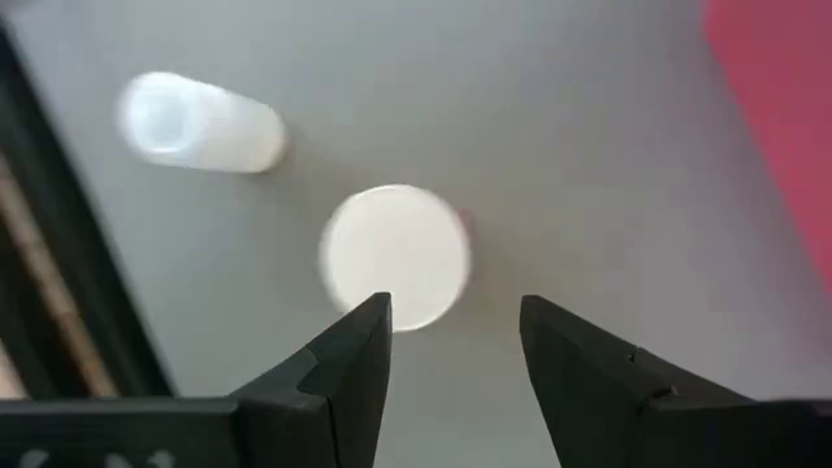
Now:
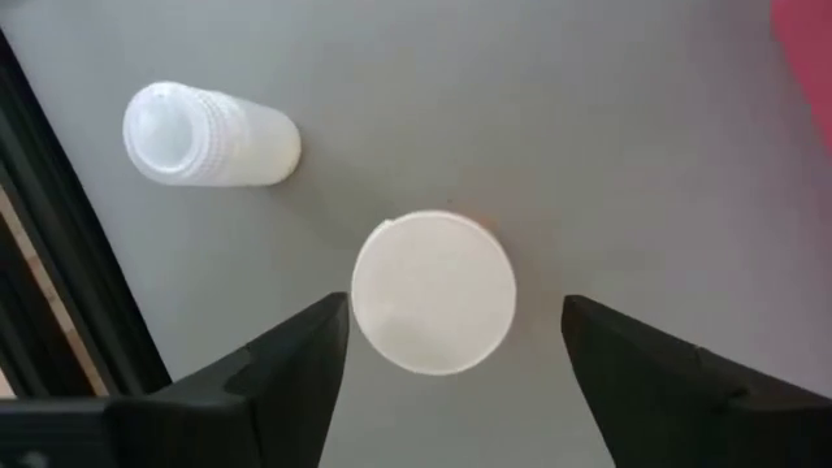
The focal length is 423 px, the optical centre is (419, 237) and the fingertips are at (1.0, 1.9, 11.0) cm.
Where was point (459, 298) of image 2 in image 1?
[417, 266]
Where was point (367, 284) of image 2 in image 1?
[338, 254]
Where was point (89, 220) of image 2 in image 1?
[87, 206]
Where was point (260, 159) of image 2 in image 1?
[249, 147]
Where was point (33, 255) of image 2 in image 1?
[32, 239]
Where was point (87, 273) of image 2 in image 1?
[84, 258]
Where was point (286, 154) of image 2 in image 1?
[273, 144]
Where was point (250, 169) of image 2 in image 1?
[239, 156]
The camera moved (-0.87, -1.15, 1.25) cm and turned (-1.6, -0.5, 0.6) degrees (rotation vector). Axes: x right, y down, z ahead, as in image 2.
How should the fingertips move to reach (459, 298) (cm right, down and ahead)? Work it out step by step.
Same point in image 1: (417, 266)
Lens distortion: small
Corrected for the turn = (417, 266) rotated by (1.6, 0.5, -0.6) degrees = (421, 254)
Disparity in y = 254 − 298 = -44 px
Pixels from centre = 254 − 237 = 17 px
Depth = (focal length × move down − pixels from centre × move ahead) / disparity = (423 × (-1.15) − 17 × 1.25) / (-44) = (-486.45 − 21.25) / (-44) = -507.7 / (-44) = 11.5 cm
Right of the camera = (x − centre x) × depth / focal length = (459 − 419) × 11.5 / 423 = 1.1 cm
Down from the camera = (y − centre y) × depth / focal length = (298 − 237) × 11.5 / 423 = 1.7 cm
Offset = (right, down, depth) − fingertips = (1.1, 1.7, 11.5) − (1.0, 1.9, 11.0) = (0.1, -0.2, 0.5) cm
Would closing now pinch that exact spot? maybe
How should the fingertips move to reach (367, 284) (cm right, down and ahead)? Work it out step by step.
Same point in image 1: (338, 254)
Lens distortion: small
Corrected for the turn = (338, 254) rotated by (1.6, 0.5, -0.6) degrees = (342, 243)
Disparity in y = 243 − 284 = -41 px
Pixels from centre = 243 − 237 = 6 px
Depth = (focal length × move down − pixels from centre × move ahead) / disparity = (423 × (-1.15) − 6 × 1.25) / (-41) = (-486.45 − 7.5) / (-41) = -493.95 / (-41) = 12.0 cm
Right of the camera = (x − centre x) × depth / focal length = (367 − 419) × 12.0 / 423 = -1.5 cm
Down from the camera = (y − centre y) × depth / focal length = (284 − 237) × 12.0 / 423 = 1.3 cm
Offset = (right, down, depth) − fingertips = (-1.5, 1.3, 12.0) − (1.0, 1.9, 11.0) = (-2.5, -0.6, 1.0) cm
Would closing now pinch that exact spot? maybe
